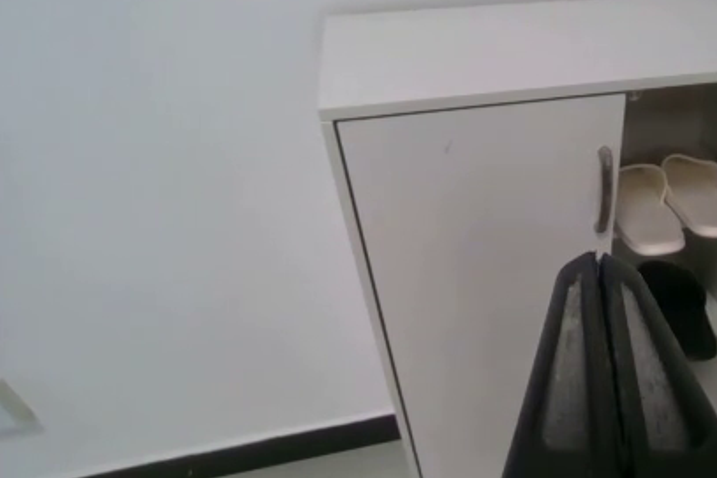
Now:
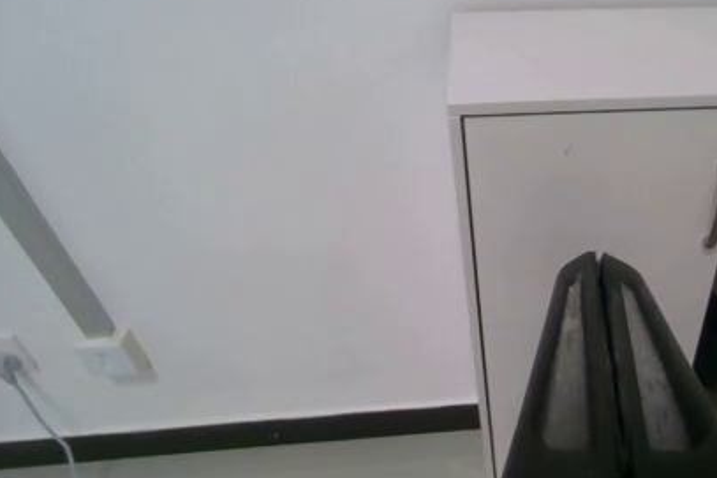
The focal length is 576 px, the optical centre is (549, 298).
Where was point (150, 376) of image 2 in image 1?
[35, 427]
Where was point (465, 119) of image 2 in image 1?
[338, 123]
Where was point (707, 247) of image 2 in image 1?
[599, 232]
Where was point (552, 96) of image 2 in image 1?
[425, 95]
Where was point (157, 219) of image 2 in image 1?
[22, 255]
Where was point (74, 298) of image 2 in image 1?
out of view
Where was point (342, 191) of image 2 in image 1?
[231, 208]
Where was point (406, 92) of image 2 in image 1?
[286, 101]
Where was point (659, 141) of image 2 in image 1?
[538, 133]
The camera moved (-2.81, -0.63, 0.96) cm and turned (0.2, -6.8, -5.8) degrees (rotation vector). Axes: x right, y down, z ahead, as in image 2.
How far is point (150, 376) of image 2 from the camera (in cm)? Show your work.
Same point in image 1: (35, 427)
Lens distortion: small
Without the rotation = (35, 427) rotated by (-0.2, 6.8, 5.8) degrees = (137, 373)
Parallax in x = 137 − 150 = -13 px
Pixels from centre = 137 − 549 = -412 px
Depth = (focal length × move right − pixels from centre × move ahead) / parallax = (576 × (-2.81) − (-412) × 0.96) / (-13) = (-1618.56 − (-395.52)) / (-13) = -1223.04 / (-13) = 94.1 cm
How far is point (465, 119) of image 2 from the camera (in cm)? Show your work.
Same point in image 1: (338, 123)
Lens distortion: small
Without the rotation = (338, 123) rotated by (-0.2, 6.8, 5.8) degrees = (430, 115)
Parallax in x = 430 − 465 = -35 px
Pixels from centre = 430 − 549 = -119 px
Depth = (focal length × move right − pixels from centre × move ahead) / parallax = (576 × (-2.81) − (-119) × 0.96) / (-35) = (-1618.56 − (-114.24)) / (-35) = -1504.32 / (-35) = 43.0 cm
